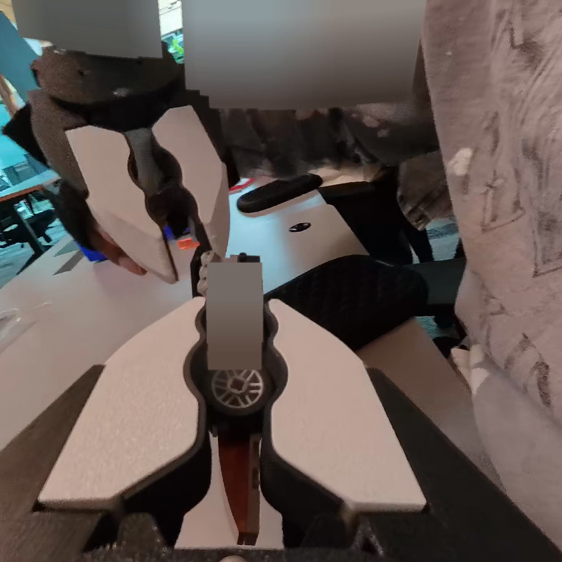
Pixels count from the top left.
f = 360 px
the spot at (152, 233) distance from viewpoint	6.5 inches
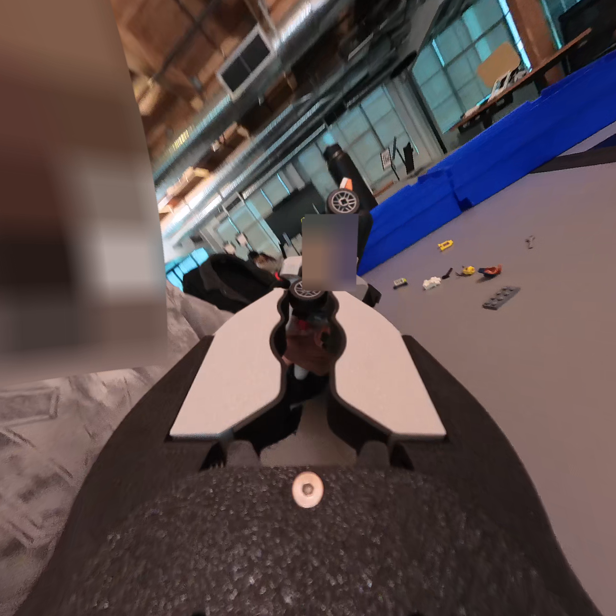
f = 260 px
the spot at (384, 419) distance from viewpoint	2.6 inches
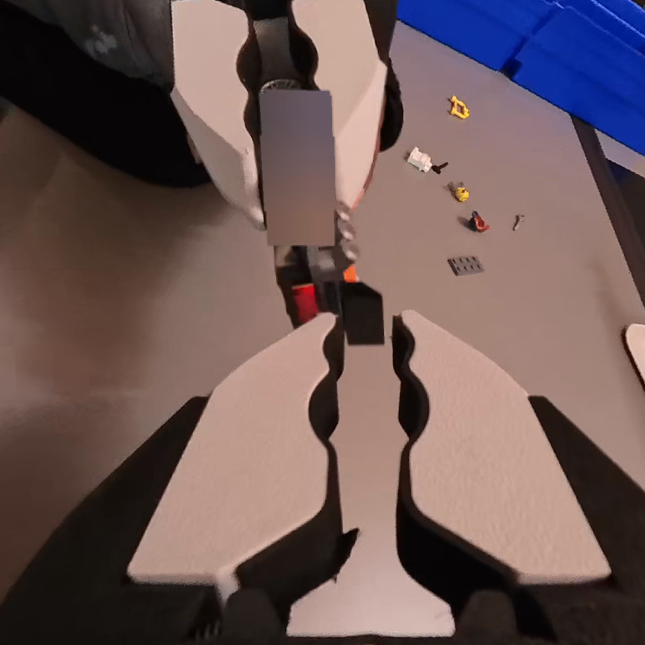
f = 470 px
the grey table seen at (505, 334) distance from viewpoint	14.2 inches
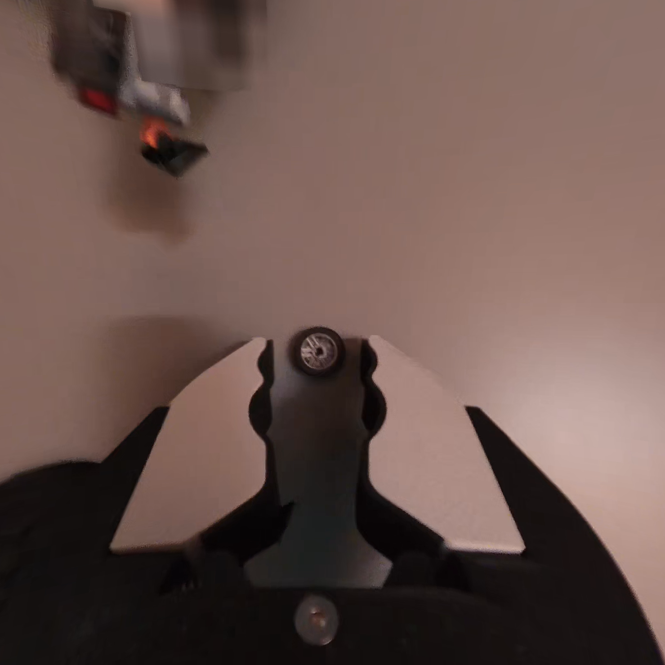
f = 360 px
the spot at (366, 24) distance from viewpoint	6.9 inches
